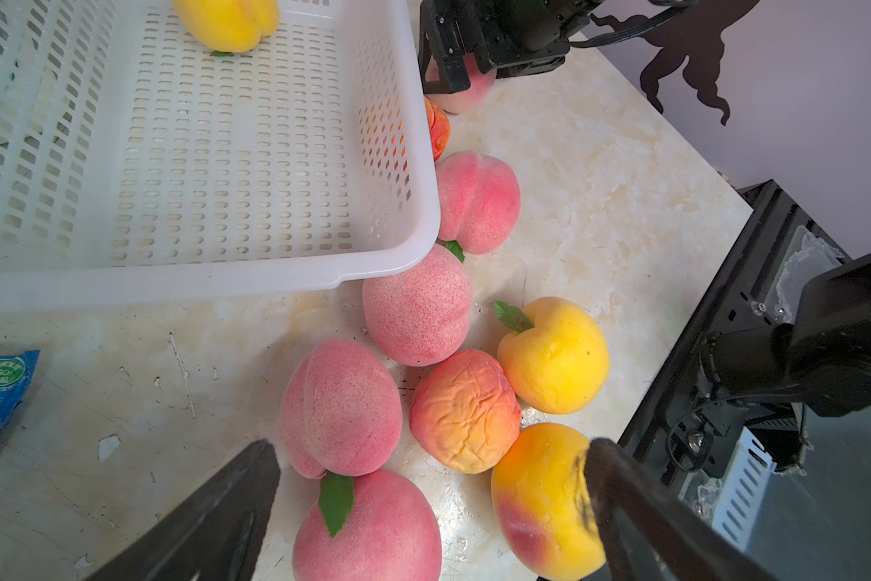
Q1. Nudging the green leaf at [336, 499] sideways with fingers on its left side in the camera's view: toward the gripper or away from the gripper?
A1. toward the gripper

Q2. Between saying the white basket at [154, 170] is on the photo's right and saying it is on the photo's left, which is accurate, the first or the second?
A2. the second

